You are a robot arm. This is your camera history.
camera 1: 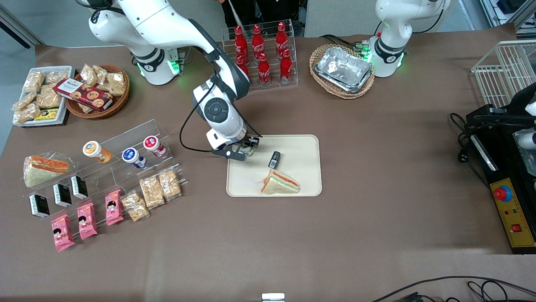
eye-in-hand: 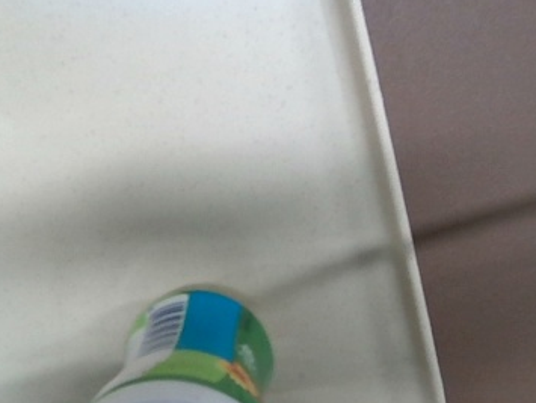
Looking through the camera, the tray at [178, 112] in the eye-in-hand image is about 0.197 m away.
